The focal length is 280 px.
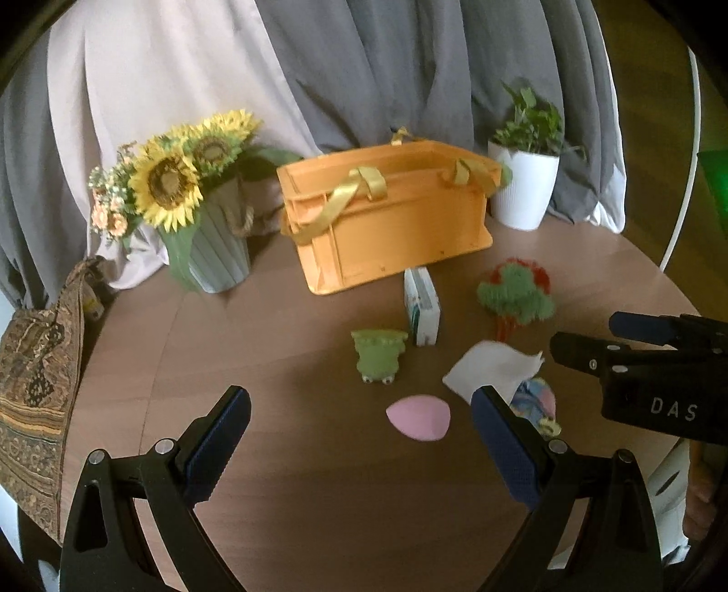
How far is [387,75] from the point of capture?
35.8 cm

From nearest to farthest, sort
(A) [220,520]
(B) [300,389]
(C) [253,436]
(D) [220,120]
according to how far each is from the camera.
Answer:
(A) [220,520] → (C) [253,436] → (B) [300,389] → (D) [220,120]

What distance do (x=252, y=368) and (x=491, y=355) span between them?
255 millimetres

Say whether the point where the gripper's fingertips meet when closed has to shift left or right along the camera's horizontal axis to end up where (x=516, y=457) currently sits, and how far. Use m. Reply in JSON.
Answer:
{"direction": "right", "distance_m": 0.048}

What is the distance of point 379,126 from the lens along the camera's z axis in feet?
1.402

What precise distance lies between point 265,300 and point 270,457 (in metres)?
0.222

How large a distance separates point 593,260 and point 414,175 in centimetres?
37.1

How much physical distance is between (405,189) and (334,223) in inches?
3.55

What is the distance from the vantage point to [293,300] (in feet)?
1.207

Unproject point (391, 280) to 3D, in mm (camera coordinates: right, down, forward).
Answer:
(41, -38, 371)

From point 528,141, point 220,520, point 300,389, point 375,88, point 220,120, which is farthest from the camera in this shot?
point 375,88

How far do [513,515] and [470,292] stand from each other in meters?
0.266

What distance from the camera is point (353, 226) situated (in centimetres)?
31.5

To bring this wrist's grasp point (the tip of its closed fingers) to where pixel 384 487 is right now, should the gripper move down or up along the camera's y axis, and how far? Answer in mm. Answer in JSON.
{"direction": "down", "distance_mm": 107}

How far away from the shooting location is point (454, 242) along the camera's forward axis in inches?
15.08

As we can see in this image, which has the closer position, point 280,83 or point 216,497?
point 216,497

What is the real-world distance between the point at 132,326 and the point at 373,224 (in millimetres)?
447

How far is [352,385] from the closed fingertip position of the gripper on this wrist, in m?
0.140

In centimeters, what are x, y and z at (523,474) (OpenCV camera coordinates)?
(4.8, 4.9, 6.1)

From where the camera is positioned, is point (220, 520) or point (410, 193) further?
point (410, 193)

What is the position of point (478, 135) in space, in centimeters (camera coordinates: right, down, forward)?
(26.5, -38.8, 49.6)

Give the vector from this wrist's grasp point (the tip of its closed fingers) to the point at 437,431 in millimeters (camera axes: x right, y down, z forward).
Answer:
(62, 63, 72)

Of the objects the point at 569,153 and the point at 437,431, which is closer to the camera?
the point at 437,431

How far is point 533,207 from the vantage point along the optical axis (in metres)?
0.407

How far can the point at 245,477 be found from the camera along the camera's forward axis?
201mm

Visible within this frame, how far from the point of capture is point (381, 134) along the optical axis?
17.31 inches

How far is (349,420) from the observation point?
0.238 meters
